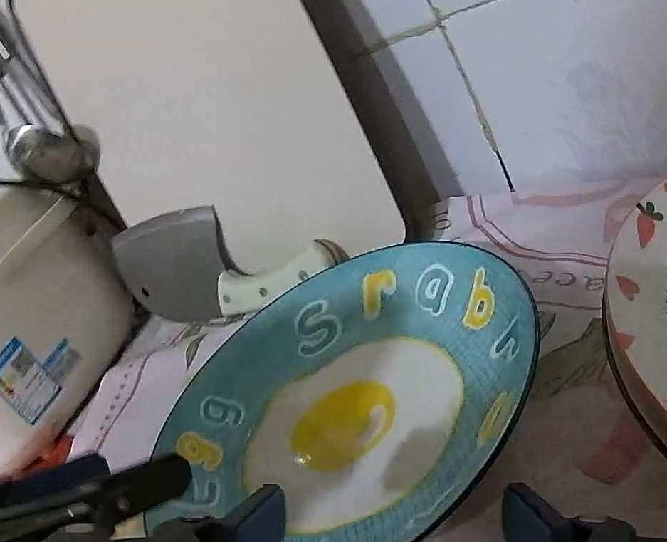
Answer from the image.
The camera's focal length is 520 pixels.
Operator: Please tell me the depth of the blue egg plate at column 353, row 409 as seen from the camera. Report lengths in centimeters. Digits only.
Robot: 24
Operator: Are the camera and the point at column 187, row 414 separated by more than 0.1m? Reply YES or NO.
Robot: YES
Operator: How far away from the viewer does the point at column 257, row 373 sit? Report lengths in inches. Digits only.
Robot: 12
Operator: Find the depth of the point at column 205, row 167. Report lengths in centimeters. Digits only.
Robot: 38
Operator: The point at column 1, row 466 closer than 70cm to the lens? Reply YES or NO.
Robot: YES
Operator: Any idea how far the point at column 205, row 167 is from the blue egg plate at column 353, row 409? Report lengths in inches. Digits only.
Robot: 9
